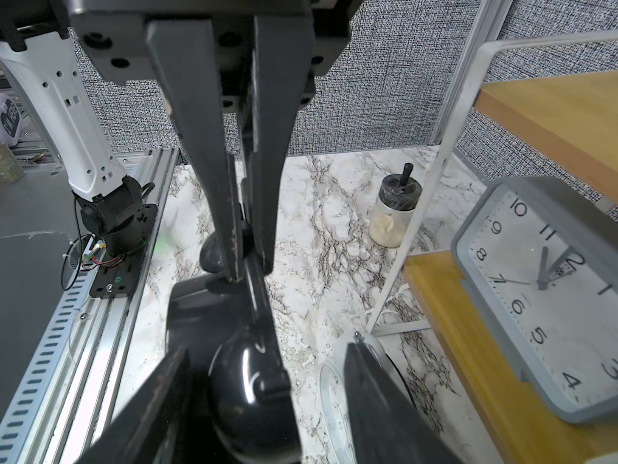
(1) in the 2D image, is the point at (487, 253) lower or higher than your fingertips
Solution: higher
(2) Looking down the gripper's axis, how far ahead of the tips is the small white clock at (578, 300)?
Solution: 8.3 cm
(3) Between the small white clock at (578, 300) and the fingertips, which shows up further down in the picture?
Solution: the fingertips
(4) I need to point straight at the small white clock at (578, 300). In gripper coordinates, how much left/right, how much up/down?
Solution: right 20.8 cm, then down 5.3 cm
